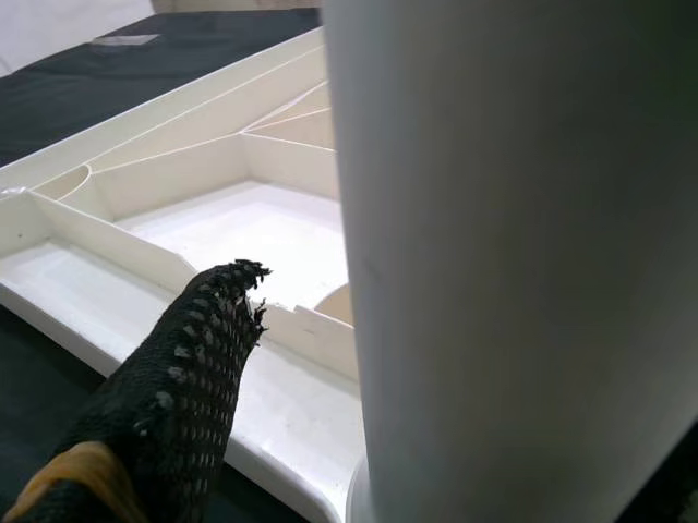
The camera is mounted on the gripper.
1. Is the point at 177,180 set back farther from the camera than the point at 216,331?
Yes.
2. The point at 76,344 closer than 10 centimeters to the lens?
No.
3. How far is the point at 322,405 from me, looking through this camera? No need to be exact.
14 centimeters.
